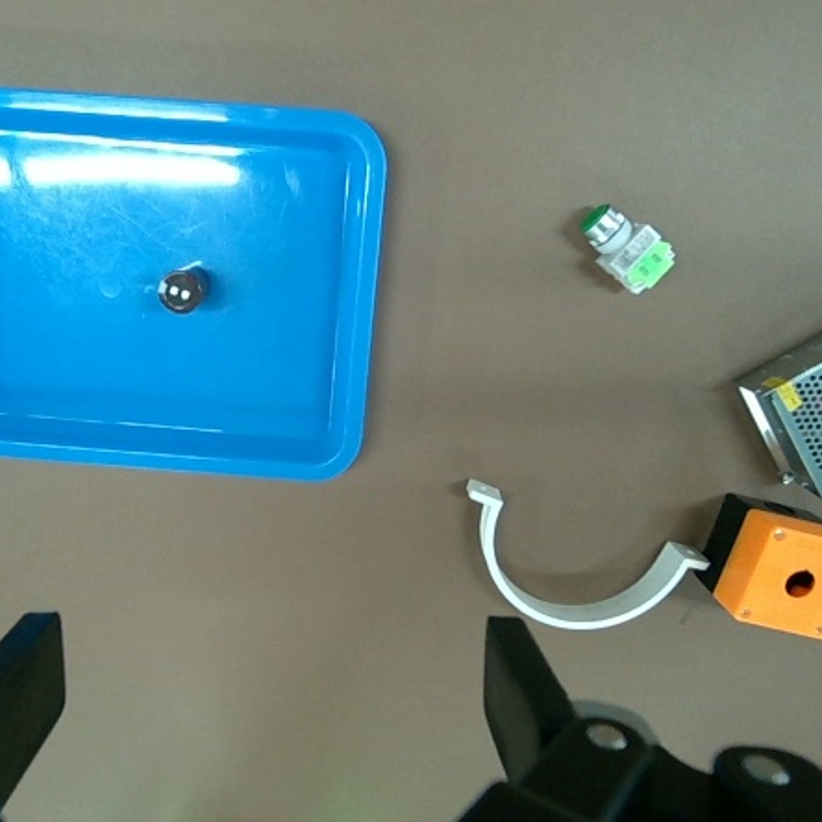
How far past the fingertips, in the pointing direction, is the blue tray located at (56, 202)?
14.7 in

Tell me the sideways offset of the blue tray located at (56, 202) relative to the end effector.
left: 7.2 in

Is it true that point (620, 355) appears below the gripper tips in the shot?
no

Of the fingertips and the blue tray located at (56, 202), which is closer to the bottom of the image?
the fingertips

